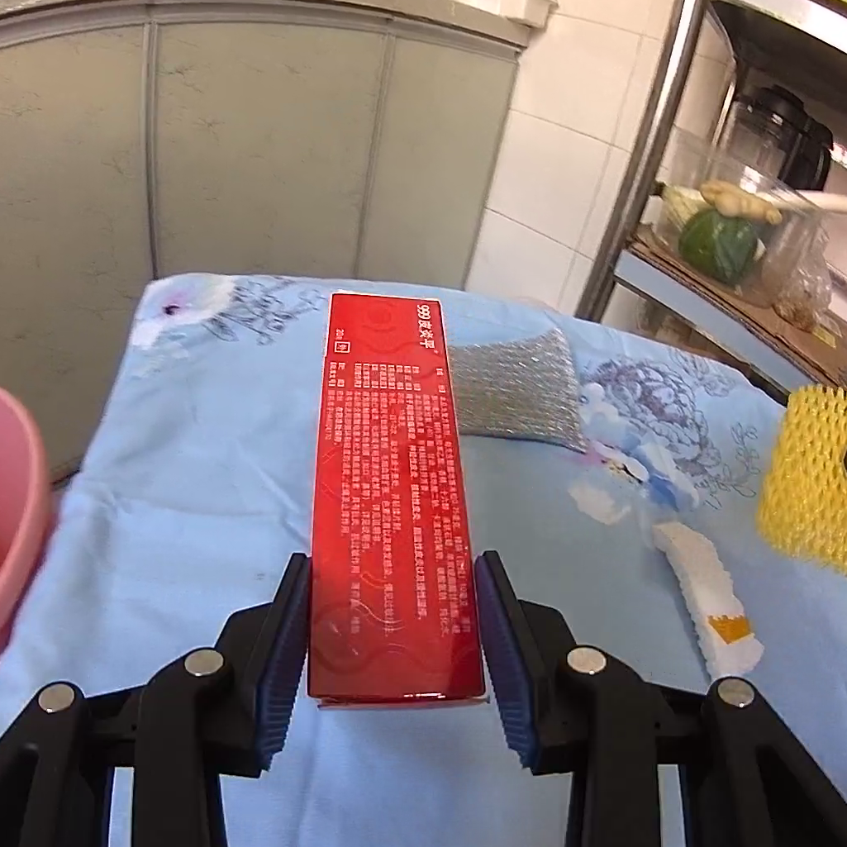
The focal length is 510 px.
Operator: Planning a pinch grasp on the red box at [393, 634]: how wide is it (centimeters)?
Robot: 4
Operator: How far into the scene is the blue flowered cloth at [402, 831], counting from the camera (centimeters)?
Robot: 14
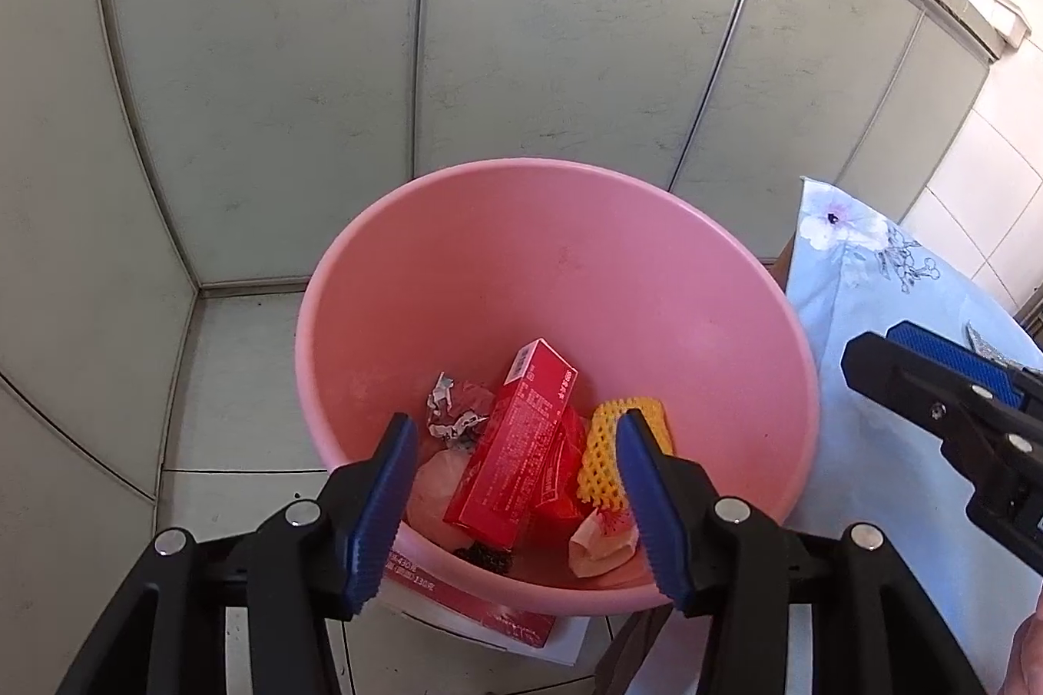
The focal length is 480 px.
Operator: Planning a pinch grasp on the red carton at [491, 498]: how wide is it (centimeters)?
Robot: 4
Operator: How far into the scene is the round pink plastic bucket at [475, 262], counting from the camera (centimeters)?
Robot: 29
